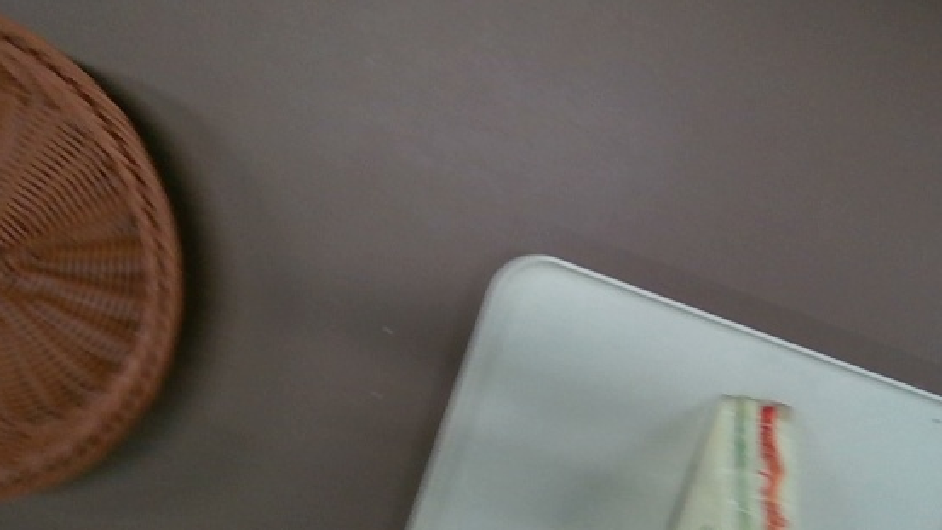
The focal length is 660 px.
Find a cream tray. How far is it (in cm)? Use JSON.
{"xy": [556, 426], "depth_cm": 45.6}
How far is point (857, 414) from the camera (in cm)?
45.8
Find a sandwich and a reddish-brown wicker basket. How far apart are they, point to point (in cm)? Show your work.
Sandwich: pixel (750, 503), depth ≈ 41.1 cm
Reddish-brown wicker basket: pixel (60, 256), depth ≈ 42.0 cm
Offset in the image plane ≈ 46.4 cm
Depth offset = 42.0 − 41.1 = 0.9 cm
Distance = √(offset in the image plane² + depth offset²) = √(46.4² + 0.9²) = 46.4 cm
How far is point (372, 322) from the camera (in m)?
0.443
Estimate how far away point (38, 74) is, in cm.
37.5
